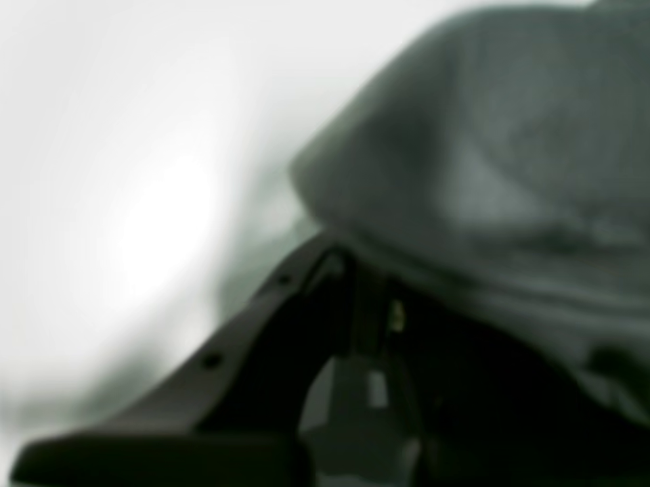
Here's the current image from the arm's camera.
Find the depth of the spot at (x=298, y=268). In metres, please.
Approx. 0.091 metres
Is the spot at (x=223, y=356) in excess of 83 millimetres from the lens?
No
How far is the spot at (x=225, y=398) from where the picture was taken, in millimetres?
Approx. 57 millimetres
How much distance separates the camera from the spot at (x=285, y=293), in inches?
Approx. 3.2 inches
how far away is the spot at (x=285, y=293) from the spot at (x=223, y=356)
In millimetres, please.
Approx. 21 millimetres
